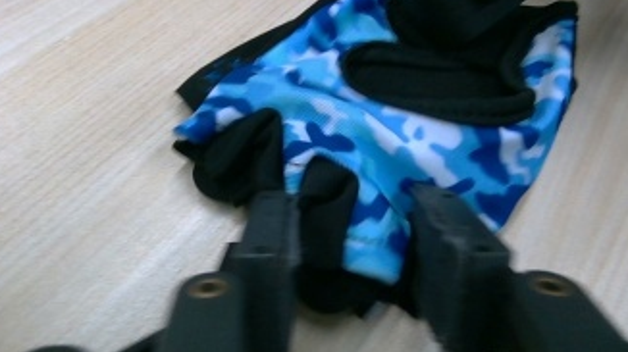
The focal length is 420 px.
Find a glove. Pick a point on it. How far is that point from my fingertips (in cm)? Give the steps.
Where the fingertips would meet: at (355, 218), depth: about 11.4 cm
Glove: at (343, 116), depth: about 10.9 cm
Ahead = object depth - fingertip depth = 10.9 - 11.4 = -0.5 cm
Right of the fingertips: about -0.3 cm
Down from the fingertips: about -2.7 cm
Total distance = sqrt(ahead^2 + right^2 + down^2) = sqrt((-0.5)^2 + (-0.3)^2 + (-2.7)^2) = 2.8 cm
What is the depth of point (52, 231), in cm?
10.5
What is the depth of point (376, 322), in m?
0.107
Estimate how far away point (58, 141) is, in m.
0.116
